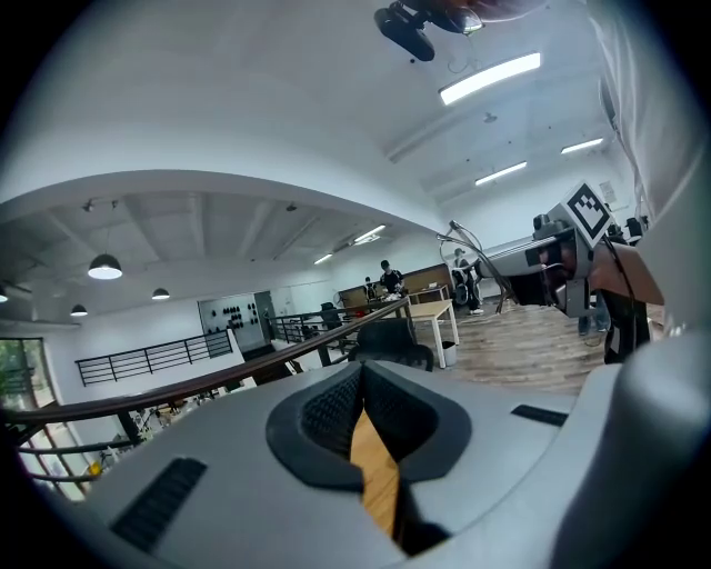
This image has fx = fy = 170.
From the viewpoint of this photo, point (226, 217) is 10.6 ft away.
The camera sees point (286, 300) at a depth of 20.2 ft.
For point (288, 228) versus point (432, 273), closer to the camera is point (288, 228).
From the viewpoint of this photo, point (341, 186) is 5.4 ft away.
